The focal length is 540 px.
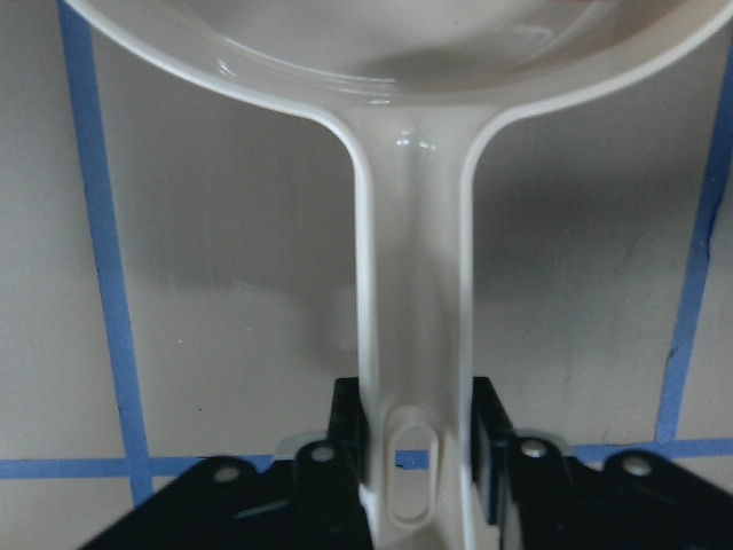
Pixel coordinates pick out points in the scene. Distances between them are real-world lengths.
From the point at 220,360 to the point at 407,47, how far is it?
0.14 metres

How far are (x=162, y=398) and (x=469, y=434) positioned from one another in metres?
0.14

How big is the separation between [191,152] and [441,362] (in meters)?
0.12

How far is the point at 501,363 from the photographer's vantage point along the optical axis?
0.23 metres

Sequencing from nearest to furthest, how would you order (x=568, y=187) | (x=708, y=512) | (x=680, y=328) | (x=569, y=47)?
1. (x=708, y=512)
2. (x=569, y=47)
3. (x=568, y=187)
4. (x=680, y=328)

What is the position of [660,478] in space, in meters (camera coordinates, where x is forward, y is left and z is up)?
(0.099, -0.053, -0.038)

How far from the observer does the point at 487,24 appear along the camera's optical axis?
0.18m

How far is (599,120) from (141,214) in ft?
0.58

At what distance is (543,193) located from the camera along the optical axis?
208mm

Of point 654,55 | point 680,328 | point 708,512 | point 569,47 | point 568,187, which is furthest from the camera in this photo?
point 680,328

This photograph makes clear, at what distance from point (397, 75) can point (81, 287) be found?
14.5 cm

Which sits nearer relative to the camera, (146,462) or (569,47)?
(569,47)

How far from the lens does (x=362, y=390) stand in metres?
0.14

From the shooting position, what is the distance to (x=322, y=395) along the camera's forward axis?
0.23m

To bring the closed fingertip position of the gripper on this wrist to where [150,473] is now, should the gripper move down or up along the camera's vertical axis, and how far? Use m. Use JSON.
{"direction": "down", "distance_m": 0.049}

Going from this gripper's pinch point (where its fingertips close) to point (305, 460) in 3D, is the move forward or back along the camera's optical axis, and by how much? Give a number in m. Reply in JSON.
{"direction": "back", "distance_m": 0.052}

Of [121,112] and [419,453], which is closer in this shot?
[121,112]

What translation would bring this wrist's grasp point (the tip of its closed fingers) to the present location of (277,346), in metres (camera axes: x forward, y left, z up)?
(0.061, 0.052, 0.009)

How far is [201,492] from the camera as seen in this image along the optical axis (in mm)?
97

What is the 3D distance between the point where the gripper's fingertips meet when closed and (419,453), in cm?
8.9

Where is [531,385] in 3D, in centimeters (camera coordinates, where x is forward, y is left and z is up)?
(23.3, -6.8, -4.9)

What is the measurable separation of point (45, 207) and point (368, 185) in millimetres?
132

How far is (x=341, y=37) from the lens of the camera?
184mm

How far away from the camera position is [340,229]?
0.21 meters

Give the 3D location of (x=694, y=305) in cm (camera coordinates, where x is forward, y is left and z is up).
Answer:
(22.7, -13.5, -1.3)

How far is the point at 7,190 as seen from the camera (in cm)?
19.6

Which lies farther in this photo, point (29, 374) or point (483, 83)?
point (29, 374)
